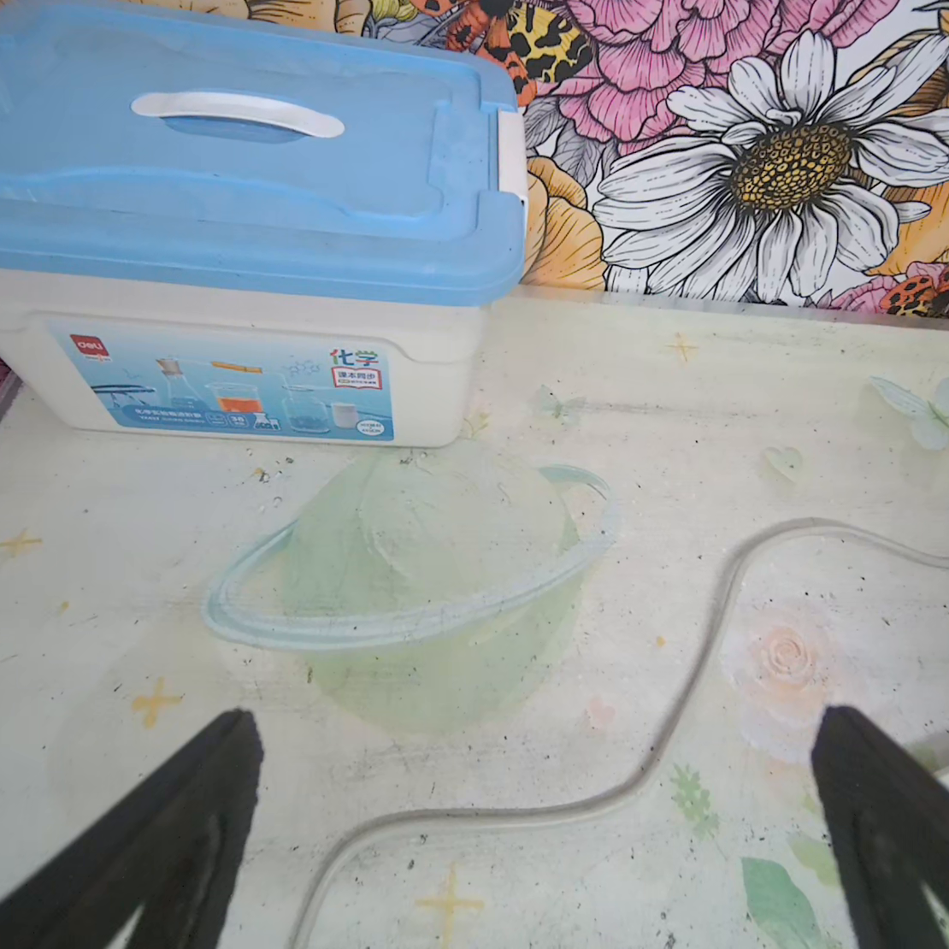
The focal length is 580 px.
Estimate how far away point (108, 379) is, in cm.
35.6
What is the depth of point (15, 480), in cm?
37.1
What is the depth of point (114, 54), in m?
0.362
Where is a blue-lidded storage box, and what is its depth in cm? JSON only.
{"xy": [211, 213], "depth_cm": 28.9}
